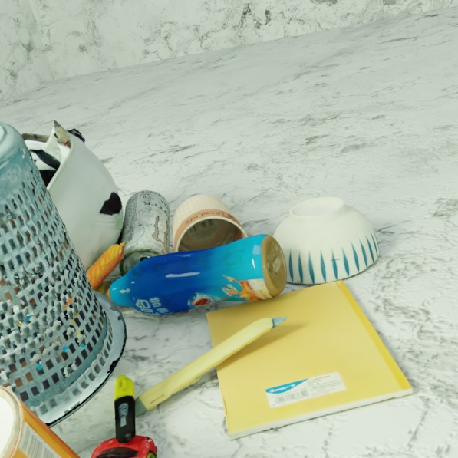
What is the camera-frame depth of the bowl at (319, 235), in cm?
76.5
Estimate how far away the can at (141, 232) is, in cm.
85.2
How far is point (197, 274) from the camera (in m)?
0.71
